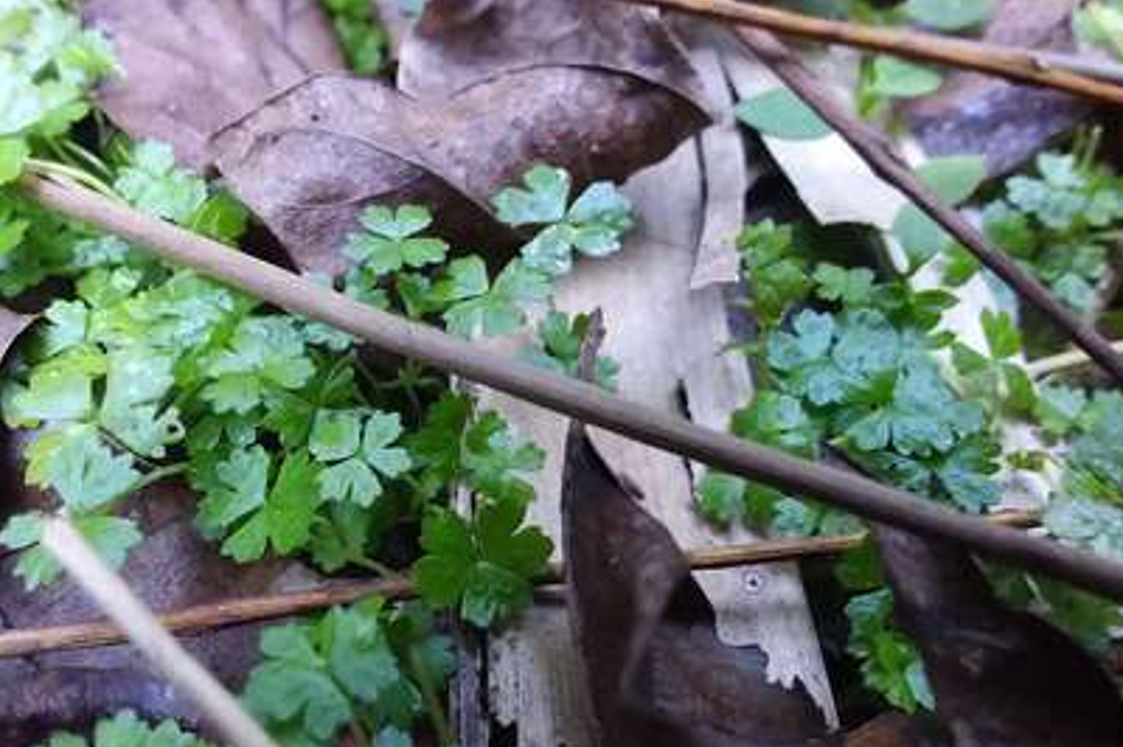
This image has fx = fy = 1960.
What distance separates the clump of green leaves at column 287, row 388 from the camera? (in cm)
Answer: about 31.8 centimeters
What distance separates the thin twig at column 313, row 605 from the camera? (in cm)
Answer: about 30.7 centimeters
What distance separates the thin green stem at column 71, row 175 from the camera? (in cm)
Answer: about 34.3 centimeters
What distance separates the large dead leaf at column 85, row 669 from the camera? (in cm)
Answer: about 30.5 centimeters
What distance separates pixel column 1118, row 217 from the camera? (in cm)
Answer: about 38.7 centimeters
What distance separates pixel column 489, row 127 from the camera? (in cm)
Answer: about 35.9 centimeters
